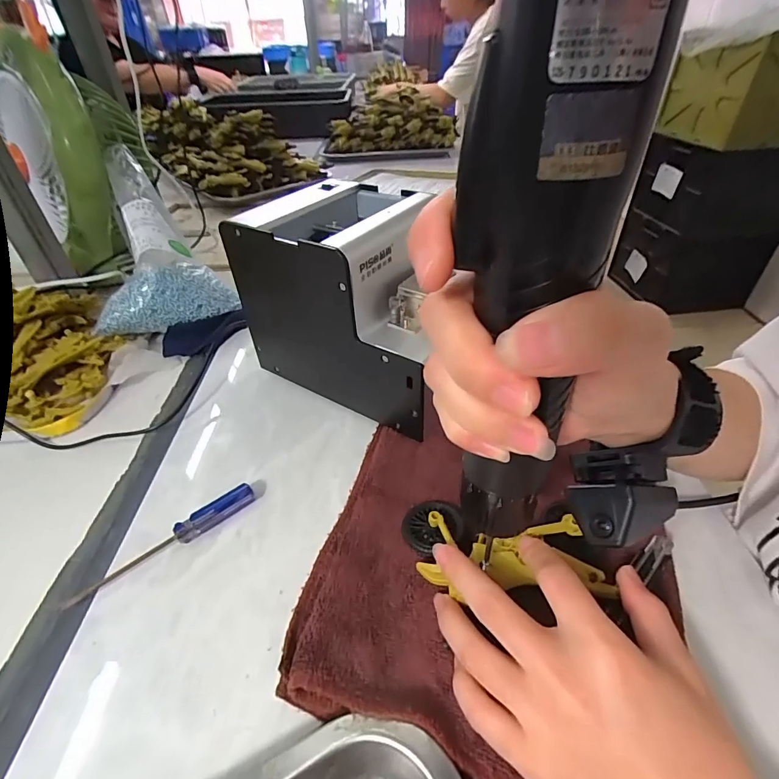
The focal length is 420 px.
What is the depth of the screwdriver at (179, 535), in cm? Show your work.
Edge pixels: (61, 607), (260, 487)
True size across the line of sight ~ 14.9 cm
Apparent size = sqrt((260 - 61)**2 + (607 - 487)**2) = 232 px
Distance from the camera = focal length * true size / apparent size = 420 * 14.9 / 232 = 27.0 cm
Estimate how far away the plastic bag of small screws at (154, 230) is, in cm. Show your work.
Edge pixels: (122, 144), (122, 335)
True size across the line of sight ~ 21.0 cm
Apparent size = 335 - 144 = 191 px
Distance from the camera = focal length * true size / apparent size = 420 * 21.0 / 191 = 46.2 cm
